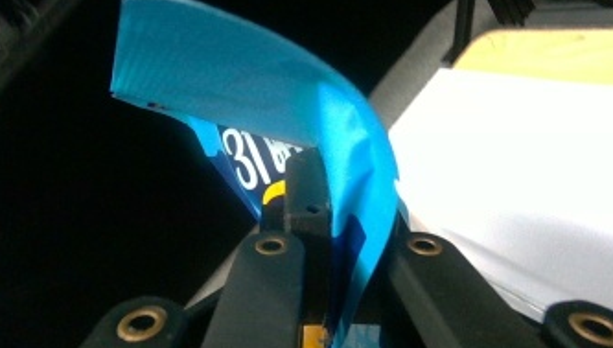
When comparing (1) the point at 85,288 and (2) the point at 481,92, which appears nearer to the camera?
(2) the point at 481,92

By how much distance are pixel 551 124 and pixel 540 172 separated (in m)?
0.047

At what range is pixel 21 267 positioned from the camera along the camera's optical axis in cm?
94.7

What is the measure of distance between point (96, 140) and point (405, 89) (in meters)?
0.986

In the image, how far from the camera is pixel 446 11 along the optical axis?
137.5 cm

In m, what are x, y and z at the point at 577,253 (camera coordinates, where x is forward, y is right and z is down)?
(0.263, 0.171, 0.050)

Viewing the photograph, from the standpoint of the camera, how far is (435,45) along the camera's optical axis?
1.397m

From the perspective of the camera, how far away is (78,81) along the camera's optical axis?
2.836 feet

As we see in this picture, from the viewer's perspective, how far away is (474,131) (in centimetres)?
37.3

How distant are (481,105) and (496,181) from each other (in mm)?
90

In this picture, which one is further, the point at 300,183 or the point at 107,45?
the point at 107,45

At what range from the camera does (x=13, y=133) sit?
2.745 ft

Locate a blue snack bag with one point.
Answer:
(282,102)

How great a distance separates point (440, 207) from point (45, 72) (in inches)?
33.98

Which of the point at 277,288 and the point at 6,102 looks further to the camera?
the point at 6,102

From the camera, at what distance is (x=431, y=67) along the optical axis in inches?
55.86

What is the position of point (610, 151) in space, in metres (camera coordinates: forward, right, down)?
(0.287, 0.210, -0.016)

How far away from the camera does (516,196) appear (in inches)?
12.25
